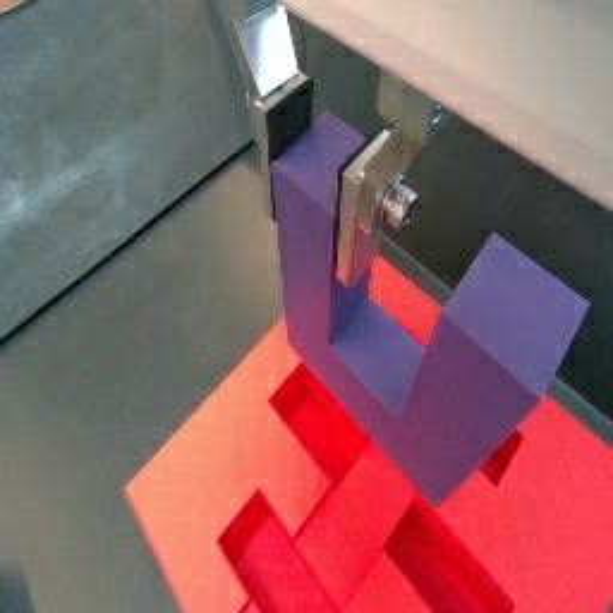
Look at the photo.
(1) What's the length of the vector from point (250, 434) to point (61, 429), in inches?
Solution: Approx. 7.5 inches
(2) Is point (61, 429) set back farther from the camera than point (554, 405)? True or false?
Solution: True
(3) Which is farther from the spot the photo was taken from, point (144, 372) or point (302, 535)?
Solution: Point (144, 372)
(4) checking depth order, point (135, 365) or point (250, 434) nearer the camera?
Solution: Point (250, 434)
